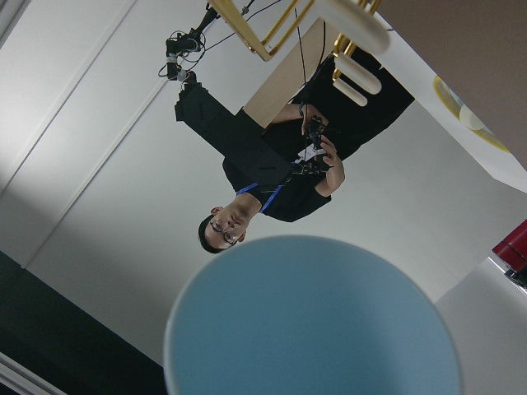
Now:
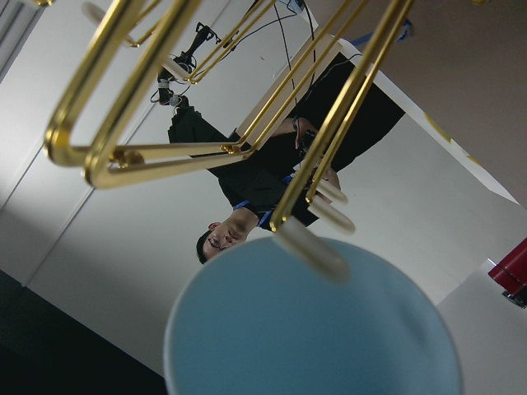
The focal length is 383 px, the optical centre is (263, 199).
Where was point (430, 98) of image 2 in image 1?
[444, 52]
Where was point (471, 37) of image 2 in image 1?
out of view
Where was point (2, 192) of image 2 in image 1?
[6, 171]
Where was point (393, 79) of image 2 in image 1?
[405, 38]
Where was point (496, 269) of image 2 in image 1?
[501, 245]
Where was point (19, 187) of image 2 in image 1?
[22, 167]
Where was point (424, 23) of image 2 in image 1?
out of view
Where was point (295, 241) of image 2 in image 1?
moved
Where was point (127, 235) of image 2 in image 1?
[128, 220]
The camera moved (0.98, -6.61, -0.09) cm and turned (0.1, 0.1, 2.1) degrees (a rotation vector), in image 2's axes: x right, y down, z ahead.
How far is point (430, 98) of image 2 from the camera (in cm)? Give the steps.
In image 1: (444, 52)
Lens distortion: small
Corrected for the turn = (444, 52) rotated by (-0.1, -0.1, -2.1) degrees = (438, 46)
Parallax in y = 46 - 98 = -52 px
Pixels from centre = 46 - 199 = -153 px
Depth = (focal length · move down - pixels from centre · move ahead) / parallax = (383 · (-6.61) - (-153) · (-0.09)) / (-52) = (-2531.63 - 13.77) / (-52) = -2545.4 / (-52) = 49.0 cm
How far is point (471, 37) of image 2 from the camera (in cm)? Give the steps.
In image 1: out of view, so can't triangulate
Depth ≈ 28.3 cm
